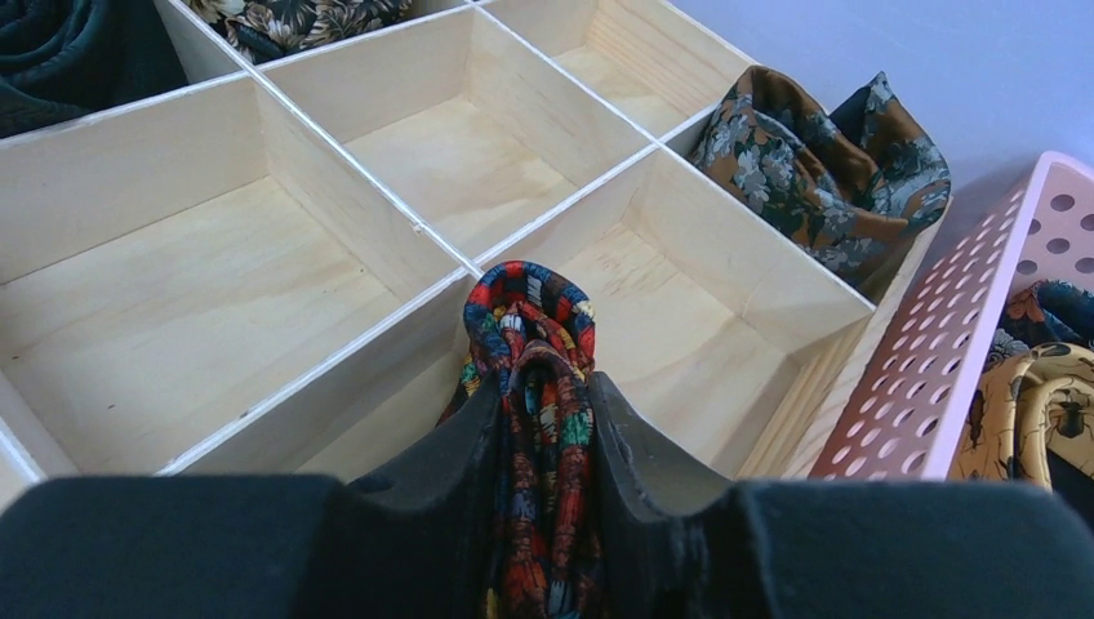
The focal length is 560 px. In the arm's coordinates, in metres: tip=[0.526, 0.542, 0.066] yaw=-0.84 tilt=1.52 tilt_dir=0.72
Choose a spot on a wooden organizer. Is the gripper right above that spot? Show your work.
Wooden organizer: pixel (427, 232)
Going straight down, the gripper lands at: (549, 384)
Error right in the image ≈ -0.039 m
Error up in the image ≈ 0.048 m
Image right, in the arm's axes = (cos(yaw), sin(yaw)) = (cos(-0.84), sin(-0.84)) = (0.667, -0.745)
Image up, in the arm's axes = (-sin(yaw), cos(yaw)) = (0.745, 0.667)
Move = error right × image right + error up × image up = -0.039 × (0.667, -0.745) + 0.048 × (0.745, 0.667) = (0.010, 0.061) m
Target = tip + move = (0.526, 0.542) + (0.010, 0.061) = (0.536, 0.603) m
Length of the move = √(0.010² + 0.061²) = 0.062 m
Lined up (within 0.02 m)? 0.062 ≥ 0.02, so no
